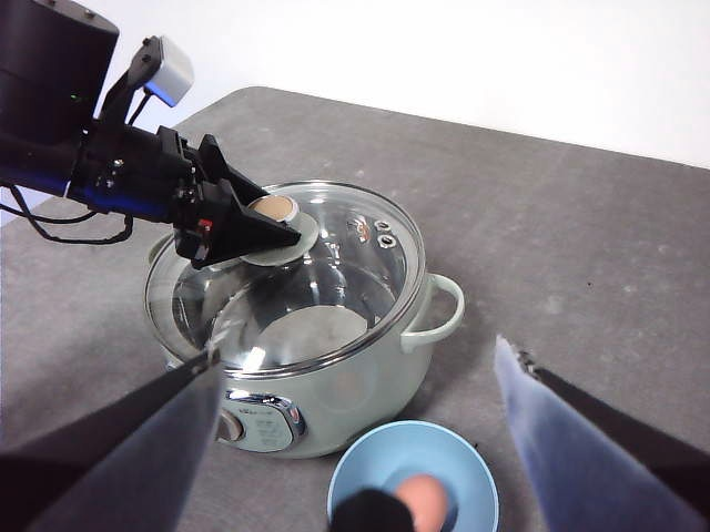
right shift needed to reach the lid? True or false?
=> false
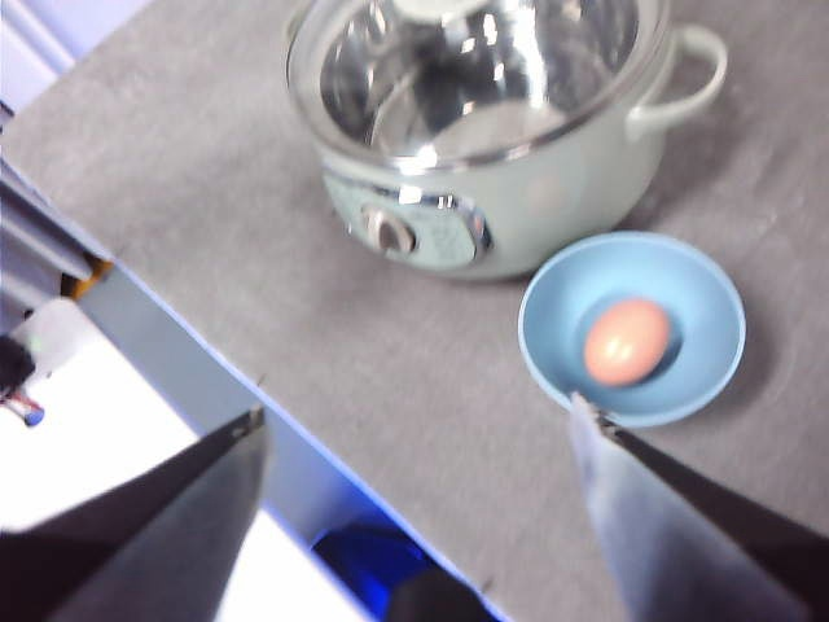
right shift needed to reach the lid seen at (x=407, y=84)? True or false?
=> false
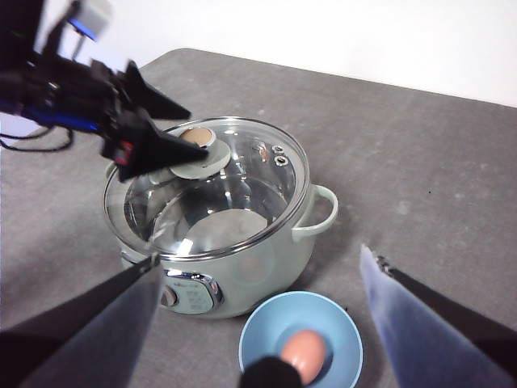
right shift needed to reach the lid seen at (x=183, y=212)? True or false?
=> false
